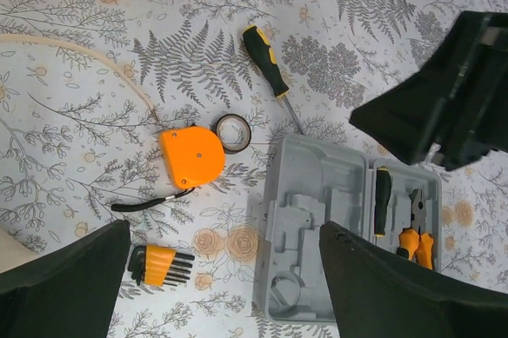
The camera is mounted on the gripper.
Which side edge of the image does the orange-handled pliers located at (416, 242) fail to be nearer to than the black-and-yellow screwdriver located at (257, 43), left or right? Left
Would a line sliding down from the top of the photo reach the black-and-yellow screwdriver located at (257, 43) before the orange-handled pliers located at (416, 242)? Yes
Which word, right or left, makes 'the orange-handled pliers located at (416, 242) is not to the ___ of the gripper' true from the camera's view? Left
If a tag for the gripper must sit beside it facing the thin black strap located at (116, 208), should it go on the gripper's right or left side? Left
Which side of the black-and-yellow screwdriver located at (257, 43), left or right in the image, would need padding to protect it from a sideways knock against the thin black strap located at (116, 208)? Left
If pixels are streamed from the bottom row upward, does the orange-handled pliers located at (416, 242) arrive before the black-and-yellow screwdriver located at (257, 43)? Yes
